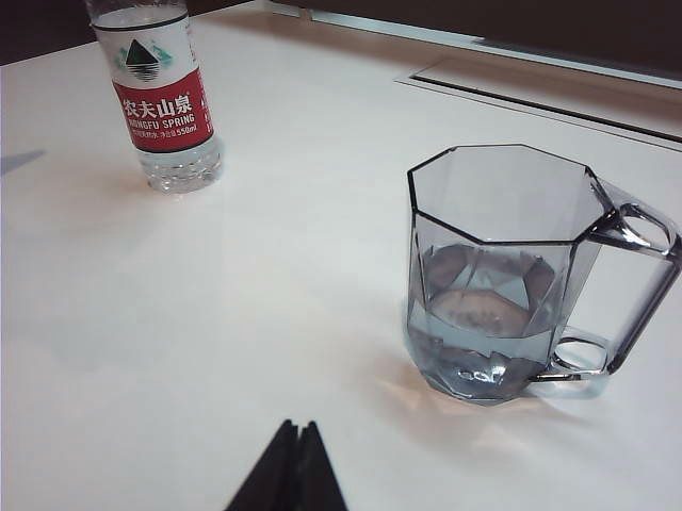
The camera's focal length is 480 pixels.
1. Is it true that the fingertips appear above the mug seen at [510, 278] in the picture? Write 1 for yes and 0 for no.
0.
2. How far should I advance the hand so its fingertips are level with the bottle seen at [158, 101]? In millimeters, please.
Approx. 295 mm.
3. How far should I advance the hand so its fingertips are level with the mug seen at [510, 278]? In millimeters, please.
Approx. 91 mm.
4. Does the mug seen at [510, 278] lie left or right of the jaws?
Right, that's it.
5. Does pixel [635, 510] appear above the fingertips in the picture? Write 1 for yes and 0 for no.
0.
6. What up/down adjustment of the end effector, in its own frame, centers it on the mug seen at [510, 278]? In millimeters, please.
Shift 22 mm down.
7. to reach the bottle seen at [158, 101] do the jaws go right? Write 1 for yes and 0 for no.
0
